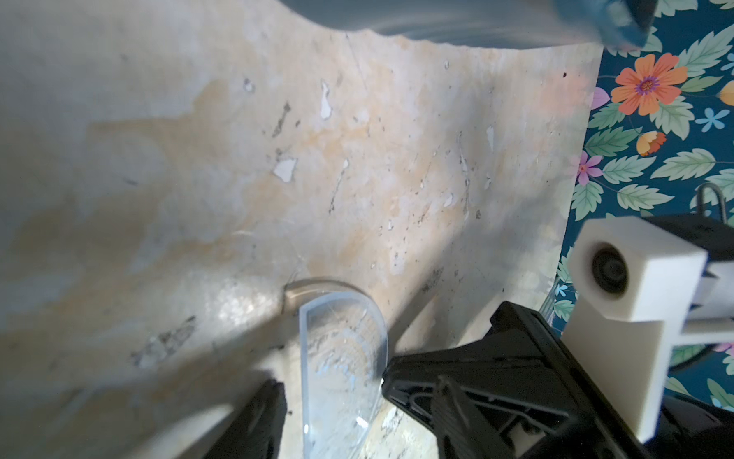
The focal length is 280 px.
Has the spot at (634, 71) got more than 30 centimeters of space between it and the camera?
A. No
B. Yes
B
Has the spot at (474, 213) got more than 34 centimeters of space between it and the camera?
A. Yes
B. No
B
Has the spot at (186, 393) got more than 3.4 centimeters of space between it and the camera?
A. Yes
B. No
A
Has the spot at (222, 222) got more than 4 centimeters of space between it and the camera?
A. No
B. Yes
B
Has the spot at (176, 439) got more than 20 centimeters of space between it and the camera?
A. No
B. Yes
A
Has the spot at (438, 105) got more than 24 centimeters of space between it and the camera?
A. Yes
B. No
B
